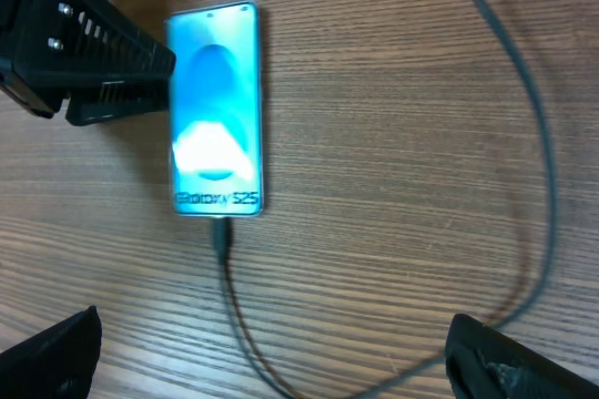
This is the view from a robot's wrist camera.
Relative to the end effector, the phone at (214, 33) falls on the left.
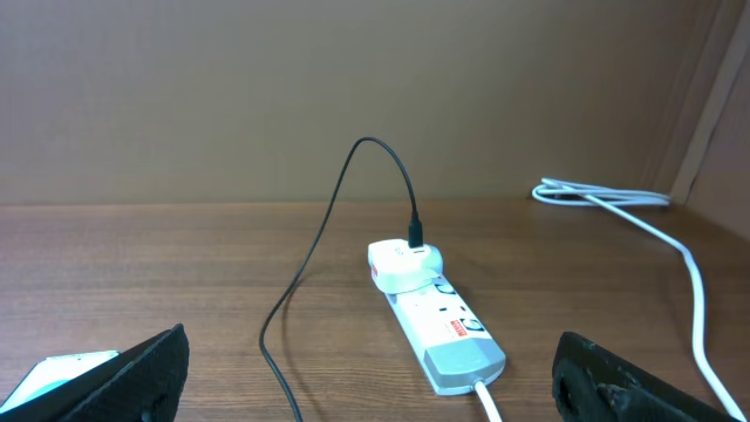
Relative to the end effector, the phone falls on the left.
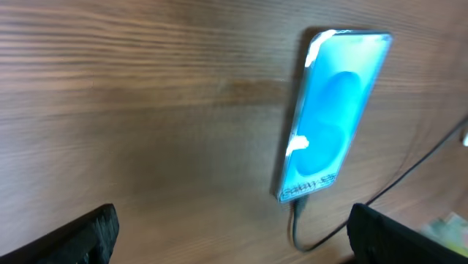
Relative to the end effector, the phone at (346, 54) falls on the right.
